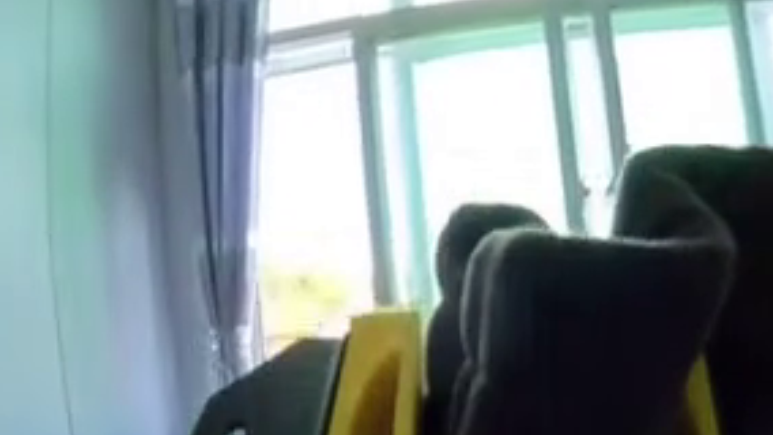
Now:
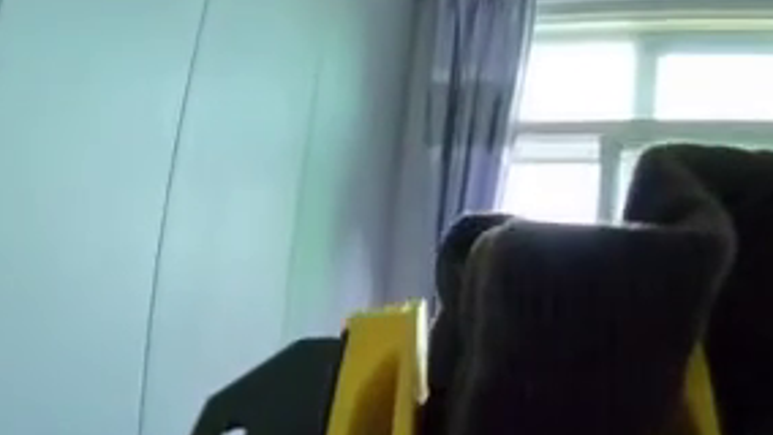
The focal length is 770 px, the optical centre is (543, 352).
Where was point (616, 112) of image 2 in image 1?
[369, 7]
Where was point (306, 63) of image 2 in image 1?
[35, 13]
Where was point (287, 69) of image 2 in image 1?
[14, 22]
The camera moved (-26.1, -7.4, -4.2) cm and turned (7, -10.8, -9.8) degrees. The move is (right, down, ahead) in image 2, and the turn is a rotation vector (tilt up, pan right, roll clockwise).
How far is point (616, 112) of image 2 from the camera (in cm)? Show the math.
In image 1: (369, 7)
Lens distortion: too large to triangulate
Depth by eye ≈ 363.3 cm
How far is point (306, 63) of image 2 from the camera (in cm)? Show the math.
In image 1: (35, 13)
Lens distortion: too large to triangulate
Depth by eye ≈ 286.4 cm
